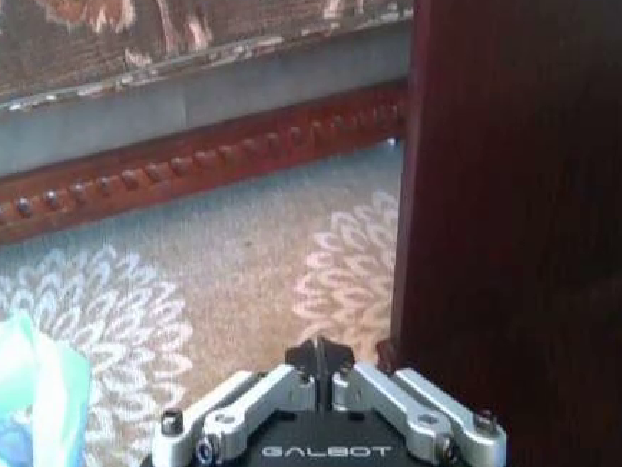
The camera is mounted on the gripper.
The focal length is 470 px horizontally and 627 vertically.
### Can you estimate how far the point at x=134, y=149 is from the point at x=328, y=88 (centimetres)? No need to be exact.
approx 33 cm

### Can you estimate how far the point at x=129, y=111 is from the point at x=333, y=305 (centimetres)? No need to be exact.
approx 38 cm

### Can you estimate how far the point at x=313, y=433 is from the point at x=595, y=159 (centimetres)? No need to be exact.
approx 50 cm

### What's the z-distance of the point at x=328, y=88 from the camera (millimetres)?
799 mm or so.

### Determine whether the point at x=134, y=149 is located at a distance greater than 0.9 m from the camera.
no

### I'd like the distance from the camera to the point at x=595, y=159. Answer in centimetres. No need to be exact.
Roughly 52 cm from the viewpoint.

